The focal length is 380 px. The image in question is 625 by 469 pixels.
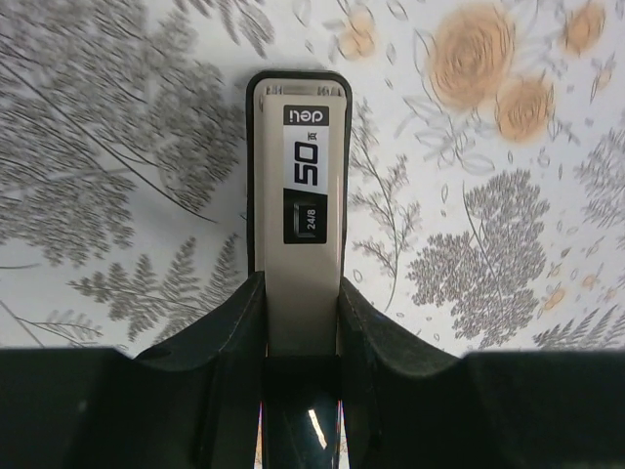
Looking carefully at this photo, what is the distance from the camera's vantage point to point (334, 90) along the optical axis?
0.381 ft

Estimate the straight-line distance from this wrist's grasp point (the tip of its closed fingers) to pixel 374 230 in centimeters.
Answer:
5.5

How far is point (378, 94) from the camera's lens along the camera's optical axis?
0.505ft

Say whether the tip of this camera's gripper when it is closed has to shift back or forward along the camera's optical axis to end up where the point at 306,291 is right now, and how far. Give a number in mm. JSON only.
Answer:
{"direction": "back", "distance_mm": 30}

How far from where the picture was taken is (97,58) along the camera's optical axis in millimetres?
123

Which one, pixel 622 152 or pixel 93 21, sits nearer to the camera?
pixel 93 21

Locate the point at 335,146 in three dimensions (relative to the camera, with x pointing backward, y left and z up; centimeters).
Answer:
(-11.1, -0.9, 2.7)

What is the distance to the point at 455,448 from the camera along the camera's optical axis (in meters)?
0.04

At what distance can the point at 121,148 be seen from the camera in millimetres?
138

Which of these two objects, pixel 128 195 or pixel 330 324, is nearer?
pixel 330 324

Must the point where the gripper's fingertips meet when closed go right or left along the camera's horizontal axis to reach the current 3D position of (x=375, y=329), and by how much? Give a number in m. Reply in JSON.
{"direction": "right", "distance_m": 0.018}

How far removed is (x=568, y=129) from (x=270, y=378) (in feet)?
0.61

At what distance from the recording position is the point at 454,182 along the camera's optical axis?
185 millimetres

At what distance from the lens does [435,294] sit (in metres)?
0.22

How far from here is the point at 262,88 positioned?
12.6 centimetres

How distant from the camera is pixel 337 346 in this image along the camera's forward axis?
4.42 inches

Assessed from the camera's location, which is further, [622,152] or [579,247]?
[579,247]

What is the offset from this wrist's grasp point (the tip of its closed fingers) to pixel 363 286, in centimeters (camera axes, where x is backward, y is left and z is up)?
(-5.3, -3.2, -0.8)

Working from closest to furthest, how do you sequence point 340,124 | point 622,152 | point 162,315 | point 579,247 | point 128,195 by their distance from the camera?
point 340,124
point 128,195
point 162,315
point 622,152
point 579,247

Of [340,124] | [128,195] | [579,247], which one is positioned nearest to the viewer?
[340,124]

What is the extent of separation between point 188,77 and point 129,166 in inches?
1.56

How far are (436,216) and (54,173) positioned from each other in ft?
0.55

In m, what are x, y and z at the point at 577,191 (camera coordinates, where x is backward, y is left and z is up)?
(-0.210, -0.151, 0.026)

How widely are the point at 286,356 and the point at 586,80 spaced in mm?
185

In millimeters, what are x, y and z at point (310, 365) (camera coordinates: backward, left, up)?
(-124, -2, -41)

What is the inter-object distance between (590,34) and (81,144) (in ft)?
0.70

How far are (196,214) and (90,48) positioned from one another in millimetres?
67
